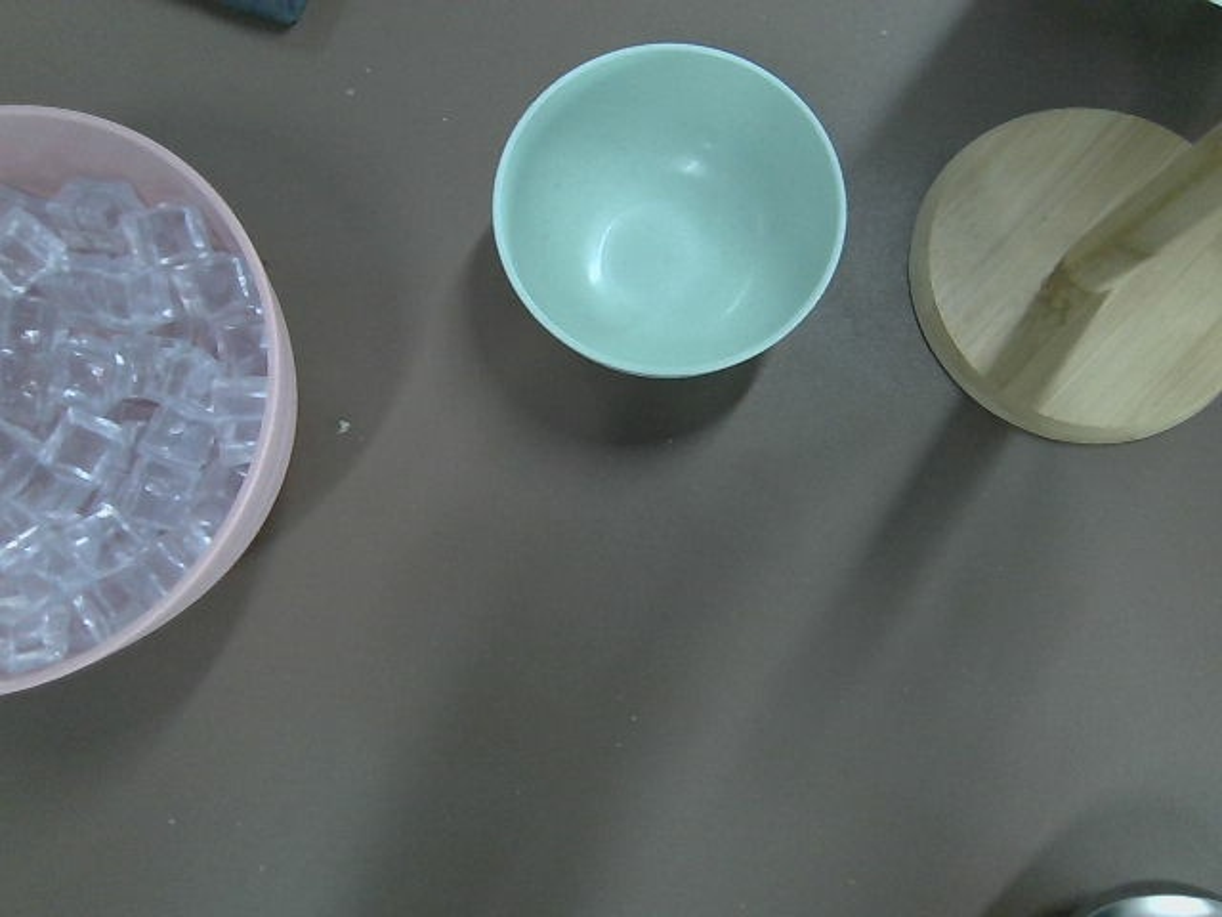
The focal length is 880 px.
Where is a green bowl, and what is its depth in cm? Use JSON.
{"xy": [669, 195], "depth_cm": 38.7}
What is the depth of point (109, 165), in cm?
32.2
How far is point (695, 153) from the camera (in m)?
0.380
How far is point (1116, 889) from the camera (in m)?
0.348
